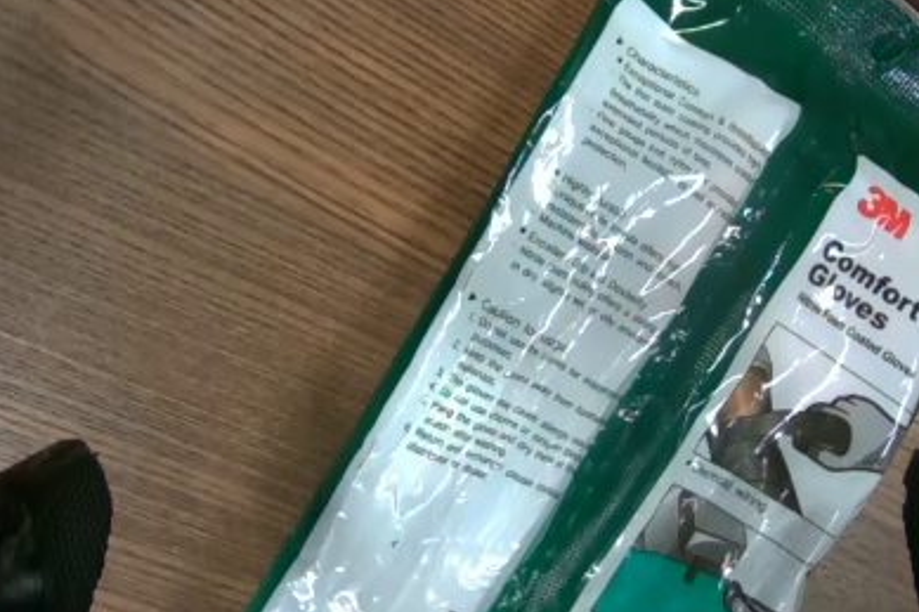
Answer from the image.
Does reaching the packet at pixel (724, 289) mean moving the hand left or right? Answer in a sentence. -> I'm going with right.
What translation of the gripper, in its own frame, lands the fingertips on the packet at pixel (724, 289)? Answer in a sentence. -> Shift 2.1 inches to the right, 1.0 inches down and 3.5 inches forward.
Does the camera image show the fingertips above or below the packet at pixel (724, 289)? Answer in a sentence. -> In the camera image, the fingertips are below the packet at pixel (724, 289).
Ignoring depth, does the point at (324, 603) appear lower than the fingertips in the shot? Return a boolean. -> True.
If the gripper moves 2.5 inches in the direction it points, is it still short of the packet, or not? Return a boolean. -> True
